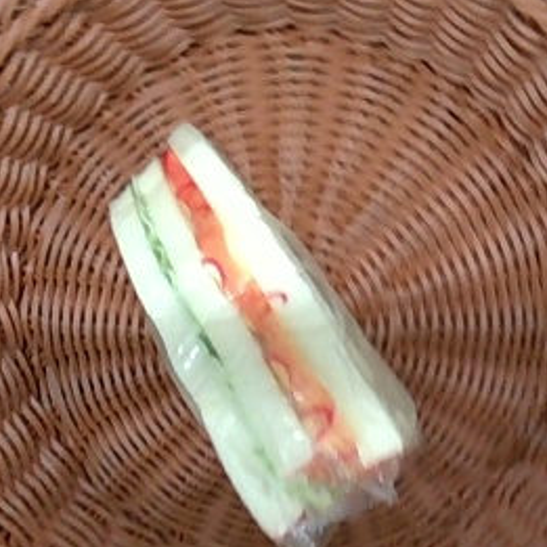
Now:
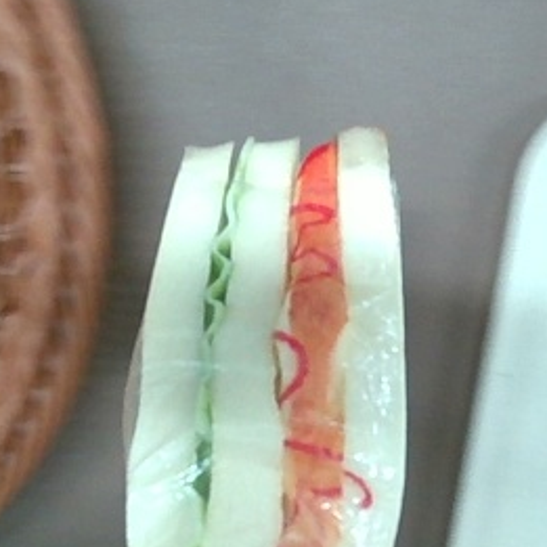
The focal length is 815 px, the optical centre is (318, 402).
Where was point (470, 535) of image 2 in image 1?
out of view
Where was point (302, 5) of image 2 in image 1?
out of view
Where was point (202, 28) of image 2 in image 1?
out of view
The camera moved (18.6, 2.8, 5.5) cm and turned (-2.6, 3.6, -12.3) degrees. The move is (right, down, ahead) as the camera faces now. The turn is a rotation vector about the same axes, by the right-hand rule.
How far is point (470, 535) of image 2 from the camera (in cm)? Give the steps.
Match in image 1: out of view, so can't triangulate
Depth: about 32.1 cm
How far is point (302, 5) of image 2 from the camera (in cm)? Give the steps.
Match in image 1: out of view, so can't triangulate
Depth: about 26.3 cm
